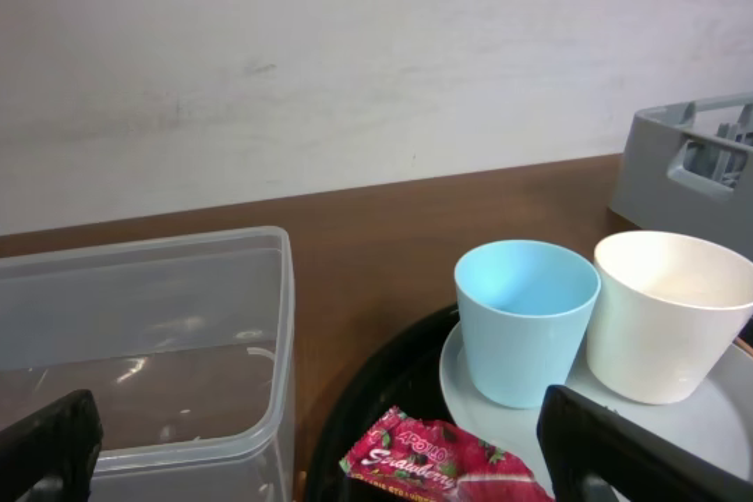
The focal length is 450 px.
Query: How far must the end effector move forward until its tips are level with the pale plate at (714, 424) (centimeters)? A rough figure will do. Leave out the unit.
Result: 12
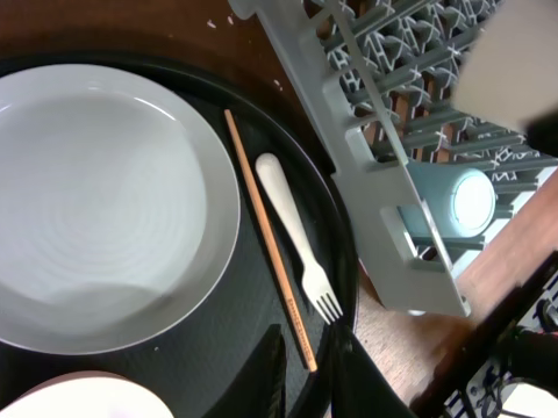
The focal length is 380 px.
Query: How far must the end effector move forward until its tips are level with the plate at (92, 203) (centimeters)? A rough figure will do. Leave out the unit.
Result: 16
